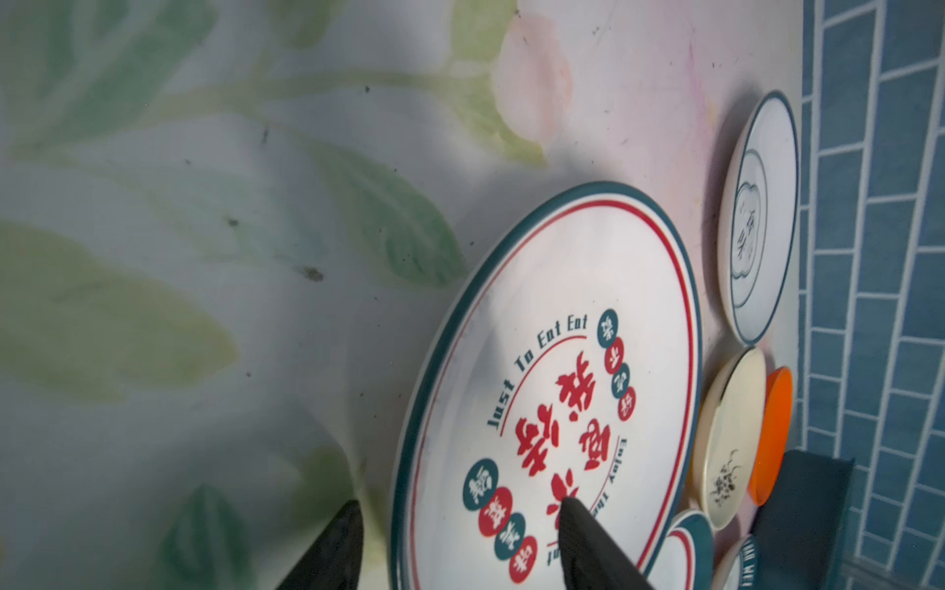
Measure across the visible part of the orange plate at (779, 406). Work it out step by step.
Physical size ≈ 15.6 cm
Opposite edges: (760, 505), (785, 367)
Size in pixels = √((785 − 760)² + (505 − 367)²) = 140 px
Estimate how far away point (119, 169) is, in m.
0.065
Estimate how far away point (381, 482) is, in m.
0.106
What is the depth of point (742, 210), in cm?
26.9
